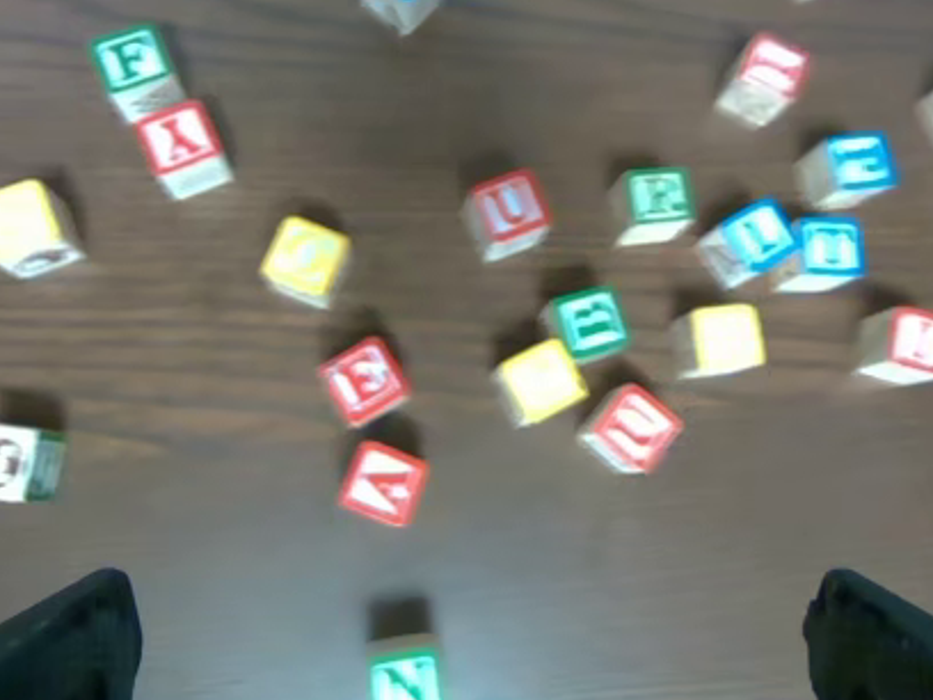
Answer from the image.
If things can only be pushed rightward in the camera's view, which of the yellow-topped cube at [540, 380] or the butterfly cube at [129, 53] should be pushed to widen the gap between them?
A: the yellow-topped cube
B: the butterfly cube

A: the yellow-topped cube

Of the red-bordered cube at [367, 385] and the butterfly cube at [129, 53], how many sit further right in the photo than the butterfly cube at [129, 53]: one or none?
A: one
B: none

A: one

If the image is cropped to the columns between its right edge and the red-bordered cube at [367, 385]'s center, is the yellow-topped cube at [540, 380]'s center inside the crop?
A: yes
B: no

A: yes

